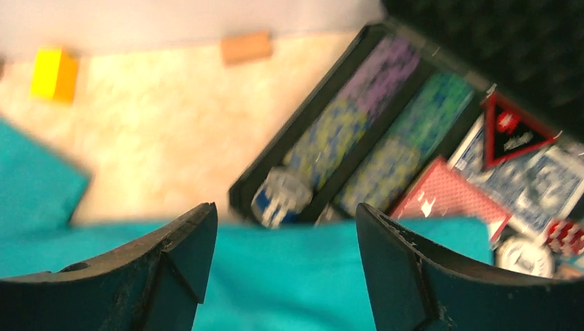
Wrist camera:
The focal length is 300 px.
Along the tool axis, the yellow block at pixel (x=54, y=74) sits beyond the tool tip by one hundred seventy-six millimetres.
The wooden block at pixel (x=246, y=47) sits two hundred thirteen millimetres from the gripper's fingertips.
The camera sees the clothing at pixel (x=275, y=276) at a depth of two hundred twenty-five millimetres.
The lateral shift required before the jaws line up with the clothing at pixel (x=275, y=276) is eight millimetres left.
